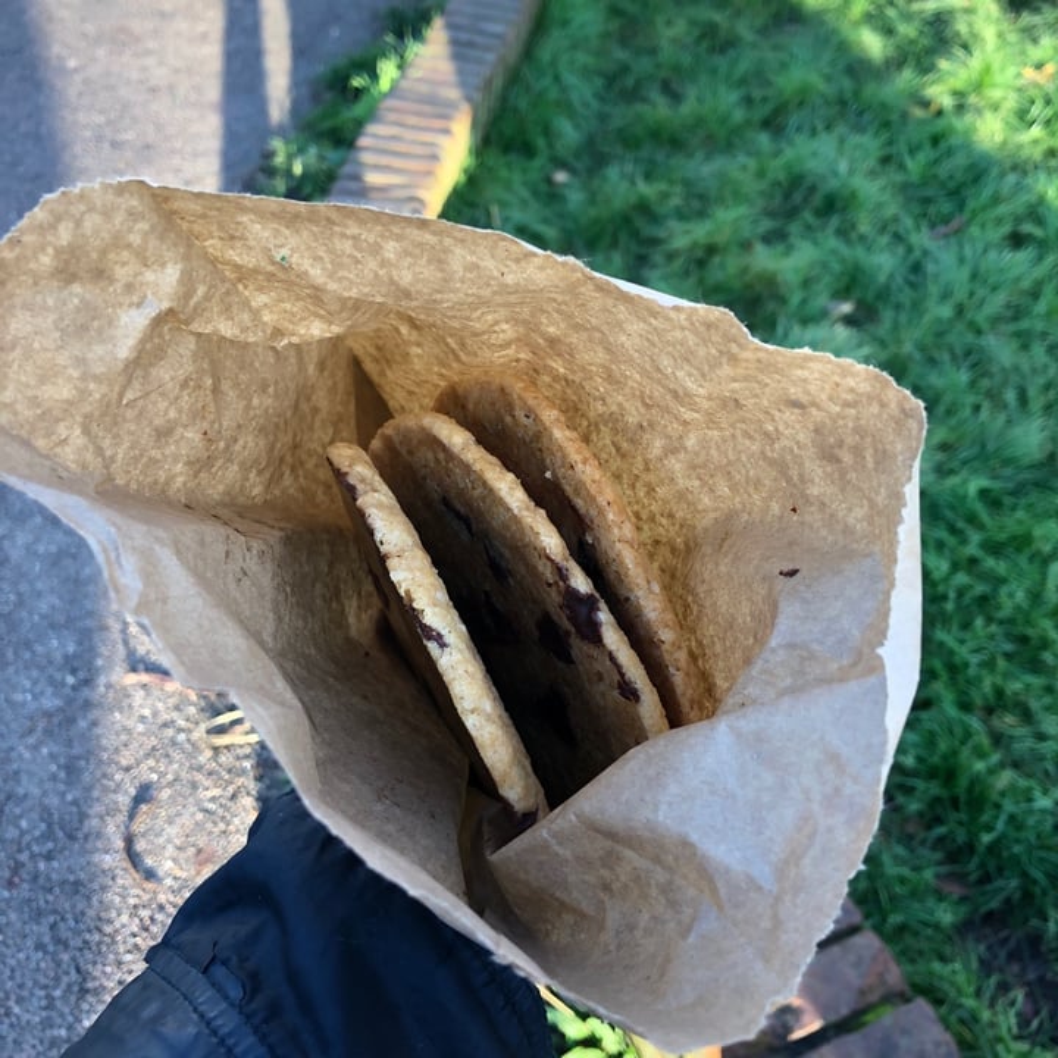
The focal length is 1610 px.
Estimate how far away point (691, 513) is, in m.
0.35
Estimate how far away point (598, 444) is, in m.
0.35
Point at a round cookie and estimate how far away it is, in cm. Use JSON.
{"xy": [520, 603], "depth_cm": 35.8}
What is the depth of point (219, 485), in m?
0.34
